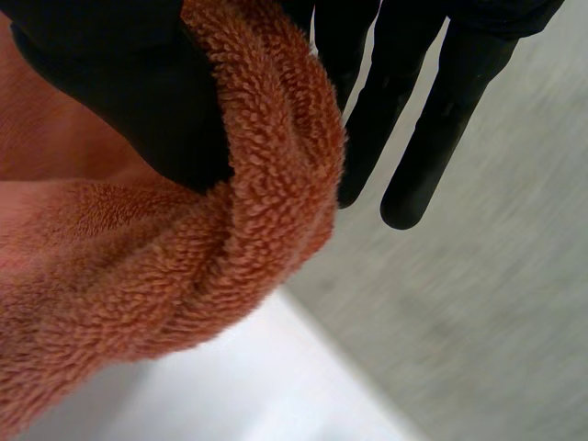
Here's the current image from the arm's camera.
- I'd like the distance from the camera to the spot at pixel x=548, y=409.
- 53.8 cm.
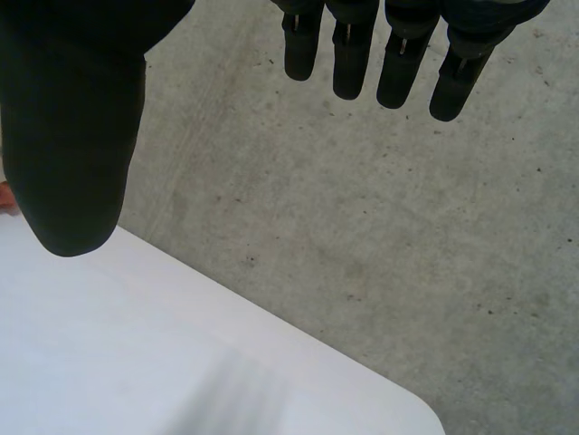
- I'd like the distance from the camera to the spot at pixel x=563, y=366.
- 63.3 cm.
